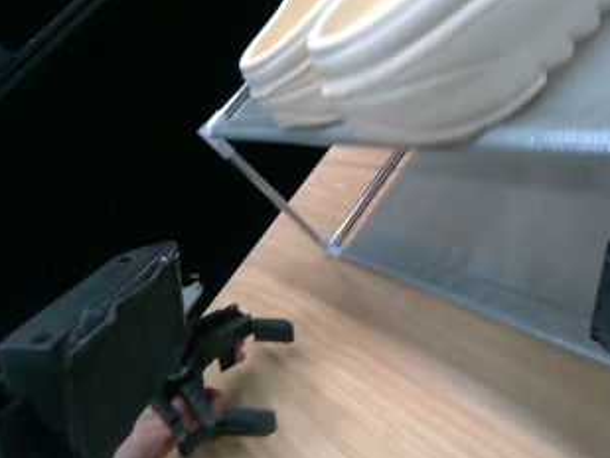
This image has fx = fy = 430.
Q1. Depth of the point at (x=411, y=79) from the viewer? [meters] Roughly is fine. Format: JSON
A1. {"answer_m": 0.14}

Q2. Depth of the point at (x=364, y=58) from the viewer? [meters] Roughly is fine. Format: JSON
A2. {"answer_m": 0.14}

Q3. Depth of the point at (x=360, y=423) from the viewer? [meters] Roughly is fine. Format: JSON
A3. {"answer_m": 0.34}

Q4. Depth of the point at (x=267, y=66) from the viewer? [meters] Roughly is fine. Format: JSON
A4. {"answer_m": 0.23}

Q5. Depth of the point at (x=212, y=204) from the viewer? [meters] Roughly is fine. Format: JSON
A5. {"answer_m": 1.31}

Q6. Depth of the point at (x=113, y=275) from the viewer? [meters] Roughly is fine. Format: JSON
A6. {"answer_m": 0.08}

